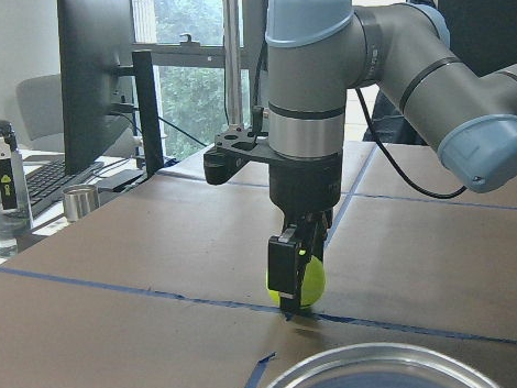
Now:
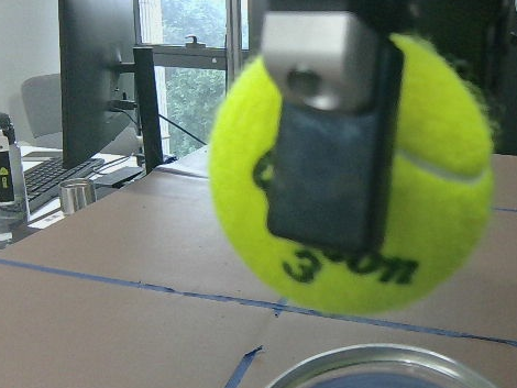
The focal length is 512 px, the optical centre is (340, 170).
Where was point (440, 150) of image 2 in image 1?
moved
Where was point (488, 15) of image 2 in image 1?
moved
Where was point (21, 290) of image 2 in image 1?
[31, 300]
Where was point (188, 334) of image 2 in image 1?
[201, 342]
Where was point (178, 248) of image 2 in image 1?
[185, 254]
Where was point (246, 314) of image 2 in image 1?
[257, 320]
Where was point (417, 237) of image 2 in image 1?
moved
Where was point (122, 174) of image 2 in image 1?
[123, 177]
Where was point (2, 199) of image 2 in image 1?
[6, 206]
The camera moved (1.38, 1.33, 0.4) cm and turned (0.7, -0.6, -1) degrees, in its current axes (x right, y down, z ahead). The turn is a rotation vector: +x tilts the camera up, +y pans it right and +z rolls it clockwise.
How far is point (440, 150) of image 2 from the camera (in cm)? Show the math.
In image 1: it moved, so can't triangulate
Estimated depth ~ 13.3 cm
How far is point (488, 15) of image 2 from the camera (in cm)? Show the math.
In image 1: it moved, so can't triangulate
Estimated depth ~ 19.6 cm
